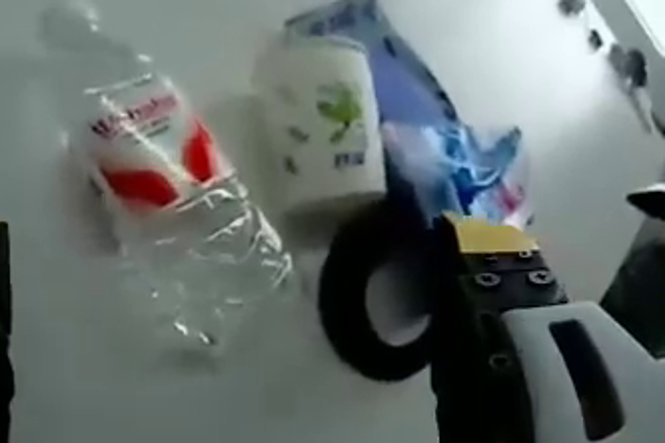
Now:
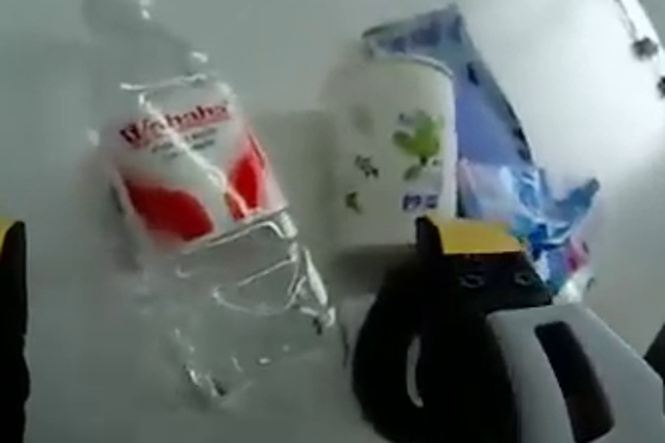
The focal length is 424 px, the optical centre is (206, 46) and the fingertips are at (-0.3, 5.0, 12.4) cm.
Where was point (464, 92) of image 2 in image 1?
[381, 64]
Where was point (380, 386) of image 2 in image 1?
[347, 324]
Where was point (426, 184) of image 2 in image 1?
[352, 144]
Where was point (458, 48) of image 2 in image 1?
[373, 26]
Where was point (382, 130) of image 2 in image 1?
[306, 101]
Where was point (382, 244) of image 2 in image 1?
[322, 198]
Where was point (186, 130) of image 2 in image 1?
[145, 120]
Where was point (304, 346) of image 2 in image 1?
[271, 294]
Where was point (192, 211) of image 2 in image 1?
[159, 185]
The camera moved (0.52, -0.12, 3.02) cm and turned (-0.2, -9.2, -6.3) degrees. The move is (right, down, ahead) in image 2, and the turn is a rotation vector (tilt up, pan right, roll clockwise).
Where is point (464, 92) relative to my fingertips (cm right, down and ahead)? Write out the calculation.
Match in image 1: (381, 64)
Lens distortion: too large to triangulate
Depth by eye ≈ 26.3 cm
Right of the camera ≈ 18.5 cm
Down from the camera ≈ 3.3 cm
From the fingertips = (right, down, depth) - fingertips = (18.5, 3.3, 26.3) - (-0.3, 5.0, 12.4) = (18.8, -1.7, 13.9) cm
Between the fingers? no
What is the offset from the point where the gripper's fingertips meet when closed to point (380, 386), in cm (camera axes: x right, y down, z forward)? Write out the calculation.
Match in image 1: (347, 324)
Lens distortion: too large to triangulate
Depth by eye ≈ 13.6 cm
Right of the camera ≈ 8.0 cm
Down from the camera ≈ 15.7 cm
From the fingertips = (right, down, depth) - fingertips = (8.0, 15.7, 13.6) - (-0.3, 5.0, 12.4) = (8.3, 10.7, 1.2) cm
Between the fingers? no
